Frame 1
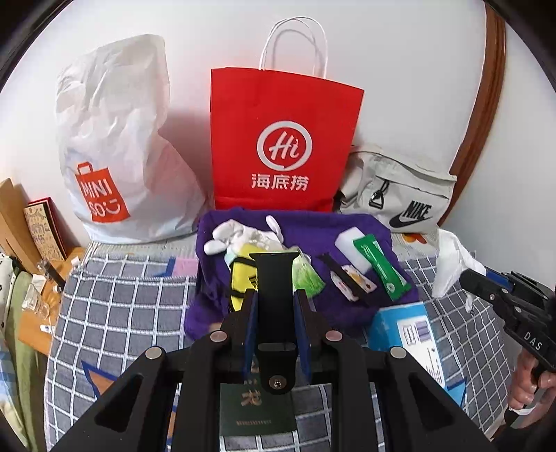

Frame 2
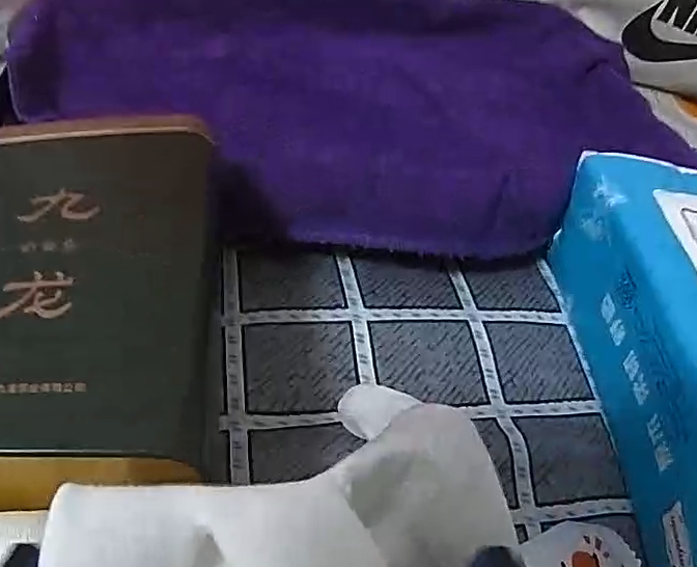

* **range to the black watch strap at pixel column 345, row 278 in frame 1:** 0.33 metres
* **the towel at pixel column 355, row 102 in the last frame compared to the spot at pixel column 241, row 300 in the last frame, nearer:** the spot at pixel column 241, row 300 in the last frame
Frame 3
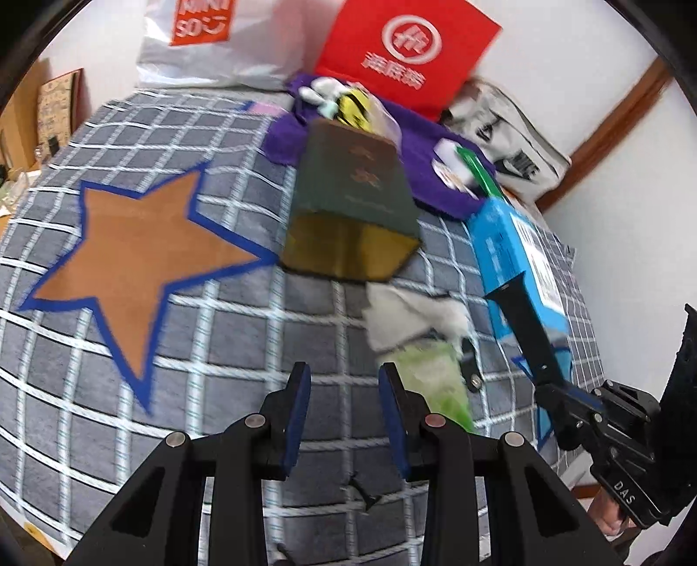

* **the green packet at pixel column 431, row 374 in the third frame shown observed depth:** 0.16 metres
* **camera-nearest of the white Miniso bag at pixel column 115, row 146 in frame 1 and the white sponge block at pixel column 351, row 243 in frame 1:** the white Miniso bag
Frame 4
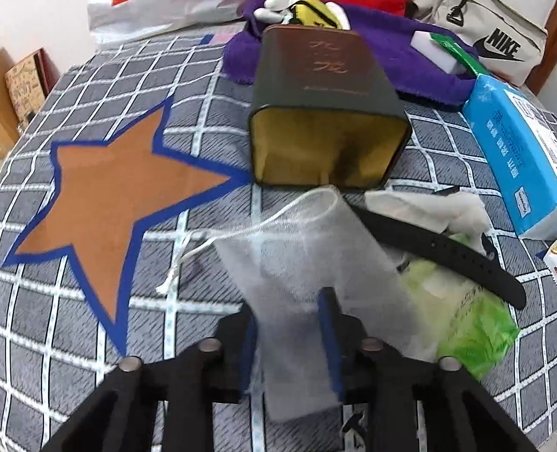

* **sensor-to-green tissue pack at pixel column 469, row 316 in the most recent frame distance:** 0.10 metres
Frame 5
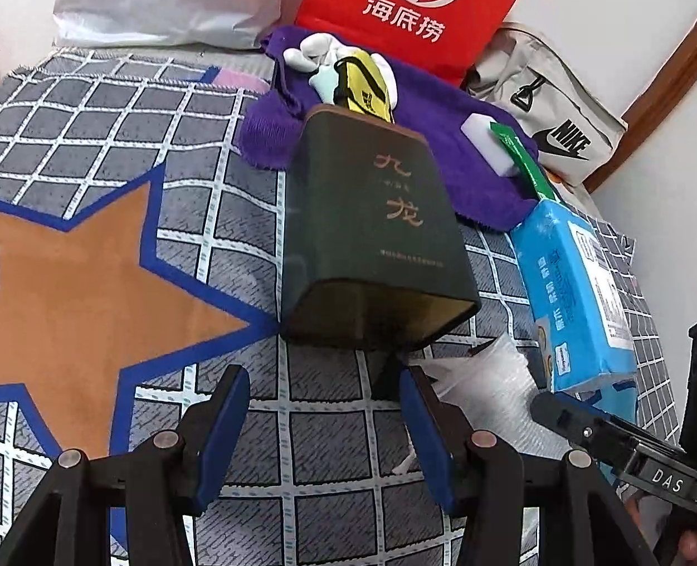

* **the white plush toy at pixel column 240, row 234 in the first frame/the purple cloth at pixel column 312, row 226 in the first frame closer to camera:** the white plush toy
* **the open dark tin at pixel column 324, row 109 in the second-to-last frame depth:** 0.11 metres
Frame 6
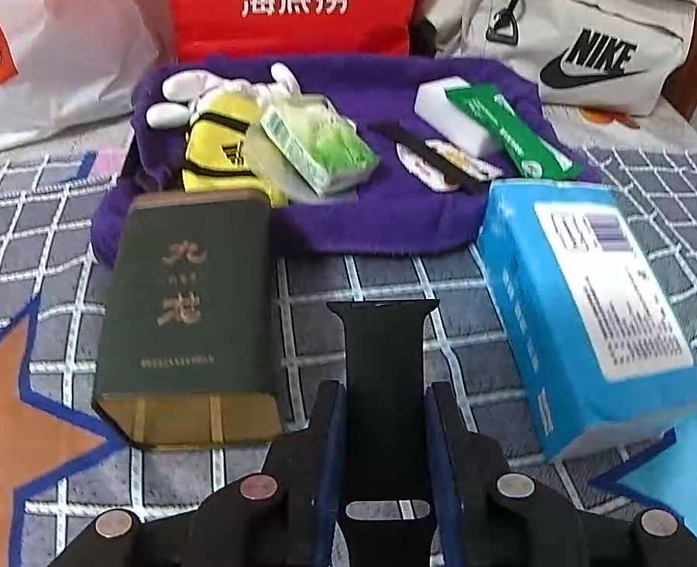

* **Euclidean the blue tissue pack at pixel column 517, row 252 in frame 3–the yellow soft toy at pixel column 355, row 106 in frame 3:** 0.23 metres
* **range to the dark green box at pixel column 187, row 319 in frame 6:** 0.19 metres
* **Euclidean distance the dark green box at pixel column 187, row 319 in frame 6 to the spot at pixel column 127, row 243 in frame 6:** 0.06 metres
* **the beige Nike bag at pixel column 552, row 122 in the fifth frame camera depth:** 0.40 metres
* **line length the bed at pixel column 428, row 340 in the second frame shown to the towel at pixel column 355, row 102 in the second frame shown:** 0.15 metres
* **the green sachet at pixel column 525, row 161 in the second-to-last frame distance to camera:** 0.33 metres
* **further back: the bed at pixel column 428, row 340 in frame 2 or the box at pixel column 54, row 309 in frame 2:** the bed
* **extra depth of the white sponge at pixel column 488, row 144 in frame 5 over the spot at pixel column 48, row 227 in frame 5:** 0.22 metres
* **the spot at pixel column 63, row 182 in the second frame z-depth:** 0.16 metres
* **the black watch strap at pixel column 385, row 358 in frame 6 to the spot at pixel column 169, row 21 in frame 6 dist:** 0.43 metres
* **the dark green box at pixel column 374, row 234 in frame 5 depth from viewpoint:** 0.13 metres
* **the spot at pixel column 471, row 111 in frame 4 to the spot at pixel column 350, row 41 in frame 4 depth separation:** 0.05 metres
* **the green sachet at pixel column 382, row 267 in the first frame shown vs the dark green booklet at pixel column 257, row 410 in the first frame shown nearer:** the dark green booklet
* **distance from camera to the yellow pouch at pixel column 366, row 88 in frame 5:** 0.25 metres
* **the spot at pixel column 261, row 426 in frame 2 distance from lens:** 0.19 metres
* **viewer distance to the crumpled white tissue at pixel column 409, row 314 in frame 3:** 0.19 metres
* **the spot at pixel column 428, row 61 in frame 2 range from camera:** 0.37 metres
